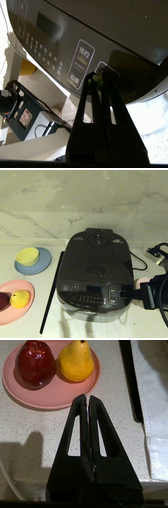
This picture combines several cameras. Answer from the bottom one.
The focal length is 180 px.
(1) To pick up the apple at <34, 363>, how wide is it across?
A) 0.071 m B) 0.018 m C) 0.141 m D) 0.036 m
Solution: A
